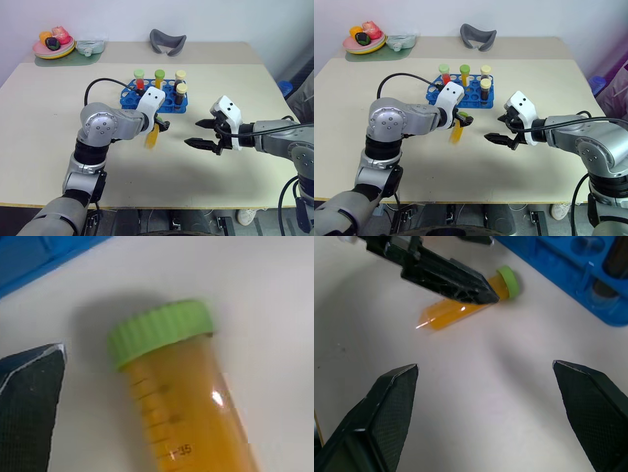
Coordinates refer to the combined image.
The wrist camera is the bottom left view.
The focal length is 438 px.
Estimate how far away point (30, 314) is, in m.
0.156
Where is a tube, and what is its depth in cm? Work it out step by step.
Pixel: (205, 465)
Edge pixels: (158, 469), (247, 438)
Span in the image = √((247 - 158)² + (469 - 438)²) = 94 px
True span ≈ 2.9 cm
Depth = focal length · true span / span in the image = 438 · 2.9 / 94 = 13.5 cm
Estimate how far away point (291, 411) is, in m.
0.151
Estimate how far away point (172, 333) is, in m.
0.131
